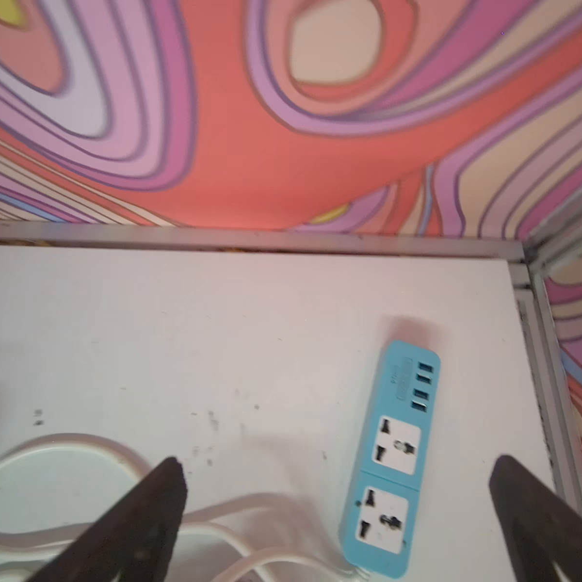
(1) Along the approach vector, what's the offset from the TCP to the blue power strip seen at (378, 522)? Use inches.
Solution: 3.3in or so.
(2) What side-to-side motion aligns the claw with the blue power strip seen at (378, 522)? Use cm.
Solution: It comes to 3.1cm right.
